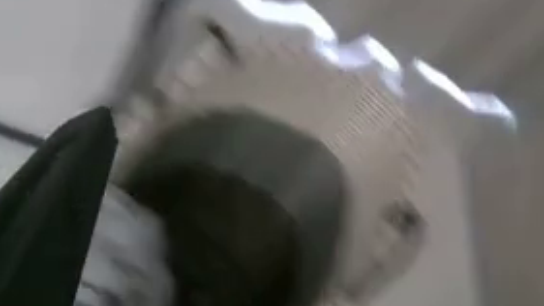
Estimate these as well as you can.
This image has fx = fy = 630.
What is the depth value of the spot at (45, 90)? 1.17m
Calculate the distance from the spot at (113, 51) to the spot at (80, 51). 0.07m
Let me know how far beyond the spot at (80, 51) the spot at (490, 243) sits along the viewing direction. 0.19m
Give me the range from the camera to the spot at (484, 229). 1.46m
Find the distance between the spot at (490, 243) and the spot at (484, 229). 0.04m
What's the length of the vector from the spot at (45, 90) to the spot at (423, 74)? 0.93m
